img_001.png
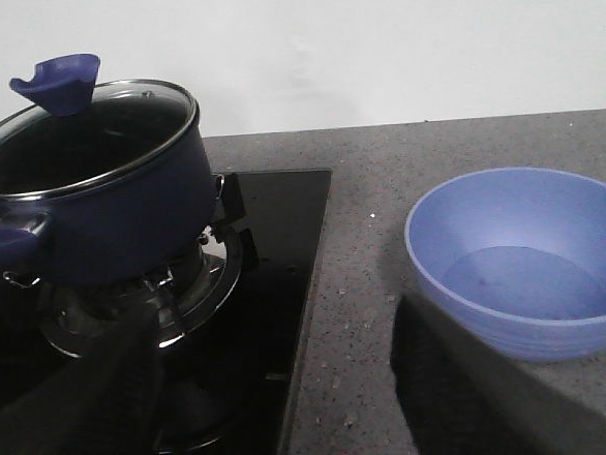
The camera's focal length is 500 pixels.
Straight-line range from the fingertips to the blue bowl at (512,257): 12.7 inches.
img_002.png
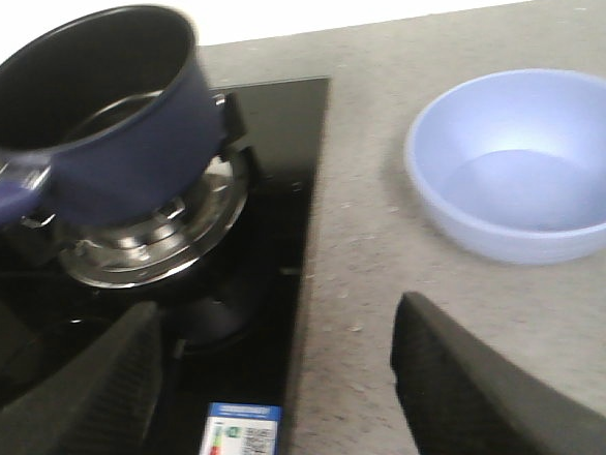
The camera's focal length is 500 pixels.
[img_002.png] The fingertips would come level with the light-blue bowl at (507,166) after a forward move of 10.8 inches.
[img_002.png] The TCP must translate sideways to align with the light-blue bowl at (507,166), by 7.1 inches to the right.
